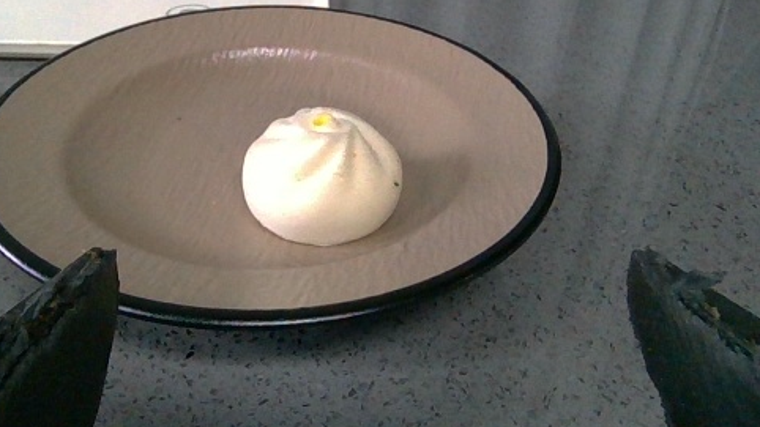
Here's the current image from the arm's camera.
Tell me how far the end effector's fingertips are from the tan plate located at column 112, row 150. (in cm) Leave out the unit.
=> 18.5
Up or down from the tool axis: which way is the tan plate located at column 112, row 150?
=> down
